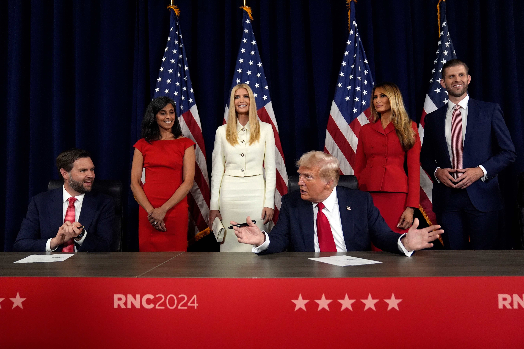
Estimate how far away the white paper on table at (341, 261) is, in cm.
154.4
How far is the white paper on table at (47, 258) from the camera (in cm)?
169.5
